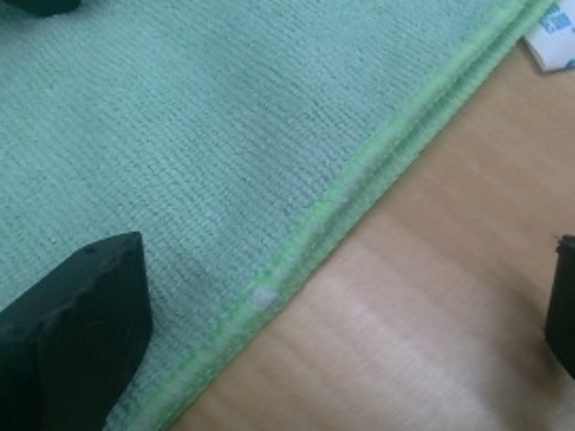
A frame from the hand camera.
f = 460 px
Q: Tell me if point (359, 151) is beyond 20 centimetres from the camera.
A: No
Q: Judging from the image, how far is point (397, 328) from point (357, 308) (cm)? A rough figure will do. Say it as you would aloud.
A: One centimetre
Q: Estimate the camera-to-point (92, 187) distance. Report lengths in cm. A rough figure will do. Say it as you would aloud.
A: Ten centimetres
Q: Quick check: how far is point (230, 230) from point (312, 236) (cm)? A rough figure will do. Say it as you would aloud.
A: Two centimetres
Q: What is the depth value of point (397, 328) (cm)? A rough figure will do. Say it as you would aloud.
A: Ten centimetres
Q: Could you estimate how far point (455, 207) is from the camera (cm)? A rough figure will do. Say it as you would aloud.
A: Eleven centimetres
